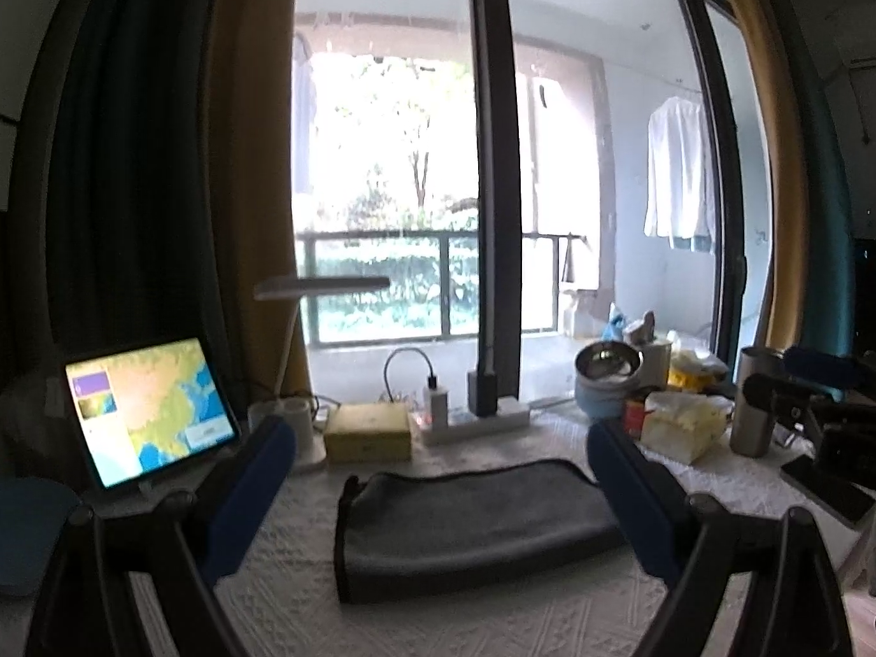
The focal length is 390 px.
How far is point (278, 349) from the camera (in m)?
0.581
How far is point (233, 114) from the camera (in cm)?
47.4
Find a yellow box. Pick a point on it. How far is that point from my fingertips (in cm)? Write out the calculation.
Where the fingertips would meet: at (435, 417), depth ≈ 13.1 cm
Yellow box: at (367, 431), depth ≈ 50.6 cm
Ahead = object depth - fingertip depth = 50.6 - 13.1 = 37.5 cm
Right of the fingertips ≈ -9.3 cm
Down from the fingertips ≈ 12.1 cm
Straight-line distance = √(ahead² + right² + down²) = √(37.5² + (-9.3)² + 12.1²) = 40.5 cm
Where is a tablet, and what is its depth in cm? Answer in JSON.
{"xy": [151, 410], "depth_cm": 41.0}
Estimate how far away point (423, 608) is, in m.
0.258
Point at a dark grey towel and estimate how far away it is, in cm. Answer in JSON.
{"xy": [472, 531], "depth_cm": 35.3}
